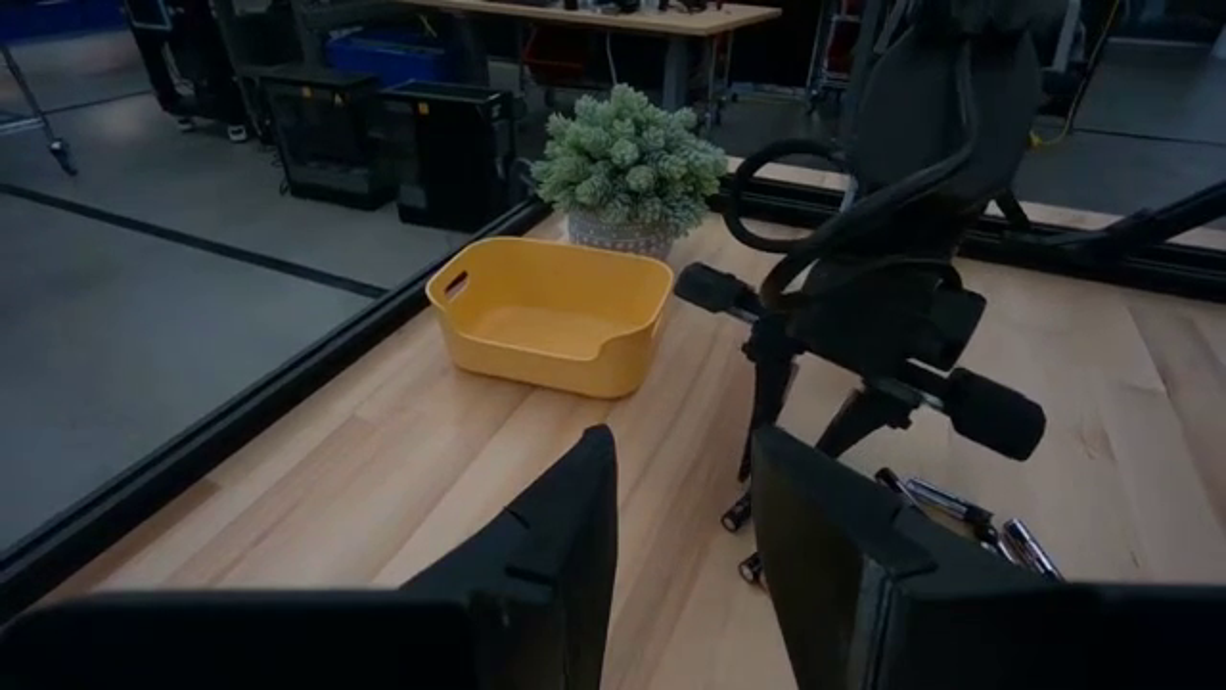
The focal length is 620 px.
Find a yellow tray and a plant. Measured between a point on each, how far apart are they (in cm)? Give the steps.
Yellow tray: at (550, 307), depth ≈ 48.2 cm
Plant: at (627, 171), depth ≈ 46.7 cm
Offset in the image plane ≈ 11.7 cm
Depth offset = 48.2 − 46.7 = 1.5 cm
Straight-line distance = √(offset in the image plane² + depth offset²) = √(11.7² + 1.5²) = 11.8 cm
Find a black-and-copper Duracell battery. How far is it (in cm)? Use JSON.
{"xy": [1020, 539], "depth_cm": 31.0}
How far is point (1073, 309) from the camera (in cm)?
50.9
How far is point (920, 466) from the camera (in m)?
0.36
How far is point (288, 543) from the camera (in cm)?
31.1
